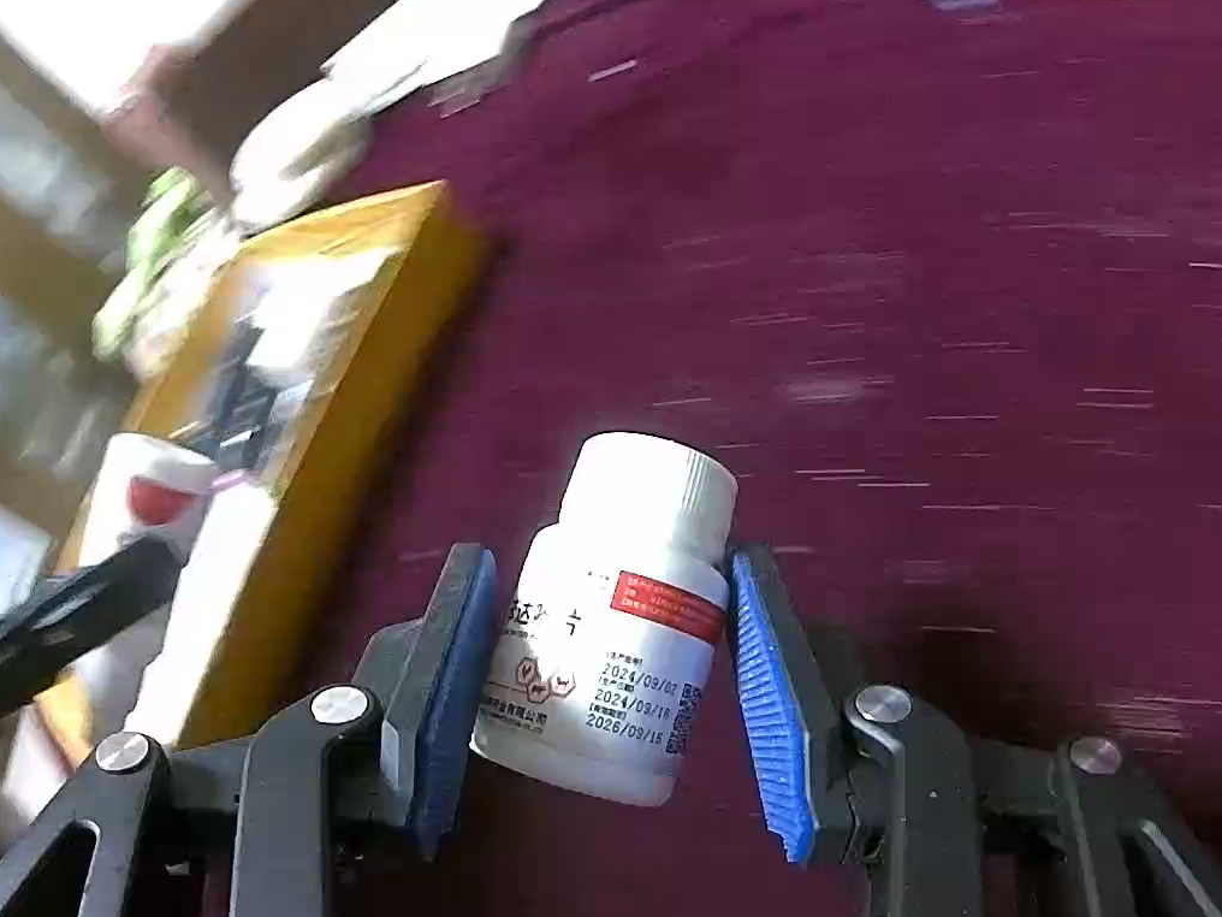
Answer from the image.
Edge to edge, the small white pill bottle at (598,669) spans 0.03 m.
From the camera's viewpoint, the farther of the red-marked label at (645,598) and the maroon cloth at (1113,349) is the maroon cloth.
